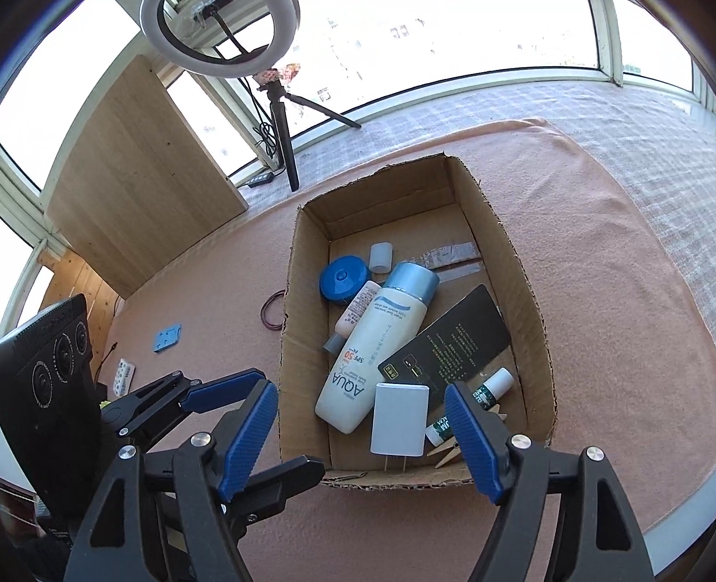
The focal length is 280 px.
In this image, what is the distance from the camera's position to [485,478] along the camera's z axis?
2.38 inches

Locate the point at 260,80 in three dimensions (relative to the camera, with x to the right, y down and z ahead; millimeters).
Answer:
(-149, -330, 321)

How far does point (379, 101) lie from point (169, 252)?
563 mm

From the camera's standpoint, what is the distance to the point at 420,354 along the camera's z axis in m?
0.19

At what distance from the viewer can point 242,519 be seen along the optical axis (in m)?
0.07

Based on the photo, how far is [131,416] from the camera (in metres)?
0.11

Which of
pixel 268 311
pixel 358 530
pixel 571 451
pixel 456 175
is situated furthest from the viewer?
pixel 268 311

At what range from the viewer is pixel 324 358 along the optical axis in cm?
23.6

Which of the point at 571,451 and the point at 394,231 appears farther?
the point at 394,231

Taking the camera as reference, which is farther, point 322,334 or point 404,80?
point 404,80

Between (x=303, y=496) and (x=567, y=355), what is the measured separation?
243 mm

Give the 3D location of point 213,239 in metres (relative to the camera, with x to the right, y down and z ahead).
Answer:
(-0.284, -0.105, 0.488)

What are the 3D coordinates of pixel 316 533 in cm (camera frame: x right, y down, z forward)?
(-3.6, 19.9, 16.4)

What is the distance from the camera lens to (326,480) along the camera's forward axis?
13.8 centimetres

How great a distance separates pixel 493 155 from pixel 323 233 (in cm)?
23.9

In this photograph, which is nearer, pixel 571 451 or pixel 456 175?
pixel 571 451

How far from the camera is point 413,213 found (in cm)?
28.6

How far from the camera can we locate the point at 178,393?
13.9cm

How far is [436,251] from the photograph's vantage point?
25.1 cm

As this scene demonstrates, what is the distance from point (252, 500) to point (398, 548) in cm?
14.2

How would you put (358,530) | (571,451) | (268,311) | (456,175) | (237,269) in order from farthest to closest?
(237,269)
(268,311)
(456,175)
(358,530)
(571,451)

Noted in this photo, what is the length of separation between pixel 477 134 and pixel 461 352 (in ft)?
1.06

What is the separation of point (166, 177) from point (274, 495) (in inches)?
21.68
